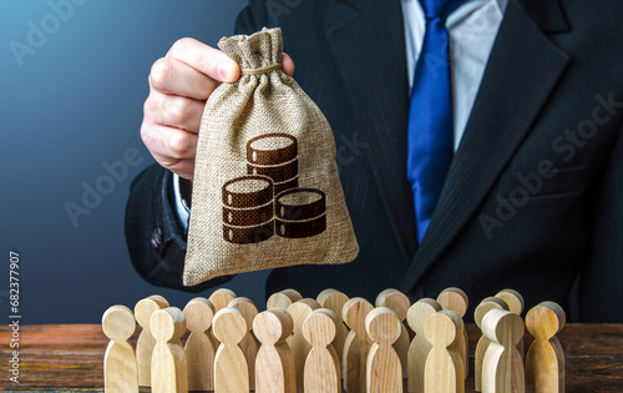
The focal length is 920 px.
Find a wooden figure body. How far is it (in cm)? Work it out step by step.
Position in the image: (146, 336)
Endpoints: (141, 386), (150, 296)
Apparent span = sqrt((150 - 141)**2 + (386 - 296)**2) = 90 px
Real span ~ 6.0 cm
Depth = focal length * real span / apparent span = 920 * 6.0 / 90 = 61.3 cm
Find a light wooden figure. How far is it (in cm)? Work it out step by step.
Position in the image: (460, 308)
Endpoints: (451, 288), (466, 378)
Apparent span = sqrt((466 - 451)**2 + (378 - 288)**2) = 91 px
Real span ~ 6.1 cm
Depth = focal length * real span / apparent span = 920 * 6.1 / 91 = 61.7 cm
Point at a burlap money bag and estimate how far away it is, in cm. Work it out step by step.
Position in the image: (263, 174)
Endpoints: (261, 31), (266, 268)
Apparent span = sqrt((266 - 261)**2 + (268 - 31)**2) = 237 px
Real span ~ 15.8 cm
Depth = focal length * real span / apparent span = 920 * 15.8 / 237 = 61.3 cm
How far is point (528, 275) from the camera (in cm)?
90.2
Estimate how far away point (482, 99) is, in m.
0.852
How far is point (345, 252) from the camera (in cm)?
63.9
